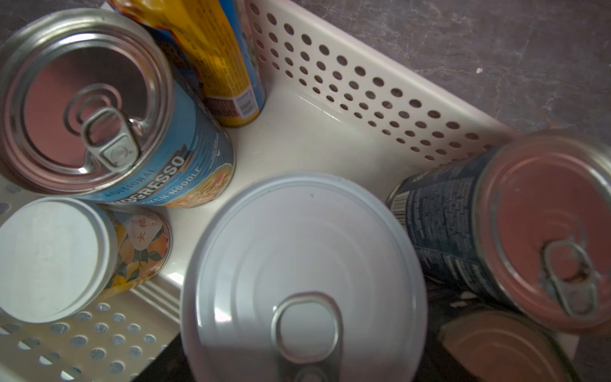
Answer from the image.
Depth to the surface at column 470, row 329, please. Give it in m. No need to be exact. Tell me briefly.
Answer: 0.09 meters or so.
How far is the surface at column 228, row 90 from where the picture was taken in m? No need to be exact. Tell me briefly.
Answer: Close to 0.16 meters.
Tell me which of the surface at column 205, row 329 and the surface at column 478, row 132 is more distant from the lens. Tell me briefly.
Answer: Farther: the surface at column 478, row 132
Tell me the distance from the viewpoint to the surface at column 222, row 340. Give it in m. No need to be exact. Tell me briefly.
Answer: About 0.06 meters from the camera.
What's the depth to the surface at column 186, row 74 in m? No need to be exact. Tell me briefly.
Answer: Looks like 0.14 meters.
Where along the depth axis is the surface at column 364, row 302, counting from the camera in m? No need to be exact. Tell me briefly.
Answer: Close to 0.07 meters.
